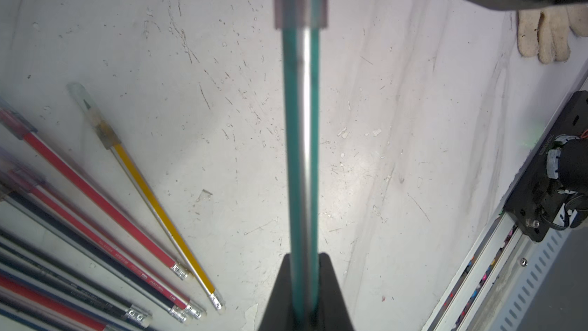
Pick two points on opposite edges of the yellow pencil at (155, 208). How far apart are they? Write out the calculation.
Physical span ≈ 20.3 cm
Endpoints: (72, 83), (222, 308)
Span in the image = √((222 − 72)² + (308 − 83)²) = 270 px
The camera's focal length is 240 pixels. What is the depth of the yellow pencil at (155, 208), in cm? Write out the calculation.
Distance from the camera = focal length × physical span / span in the image = 240 × 20.3 / 270 = 18.0 cm
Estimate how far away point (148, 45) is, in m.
0.185
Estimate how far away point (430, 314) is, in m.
0.266
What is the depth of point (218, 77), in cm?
19.9
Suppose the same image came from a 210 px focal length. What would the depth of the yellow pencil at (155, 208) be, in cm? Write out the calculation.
Distance from the camera = focal length × physical span / span in the image = 210 × 20.3 / 270 = 15.8 cm
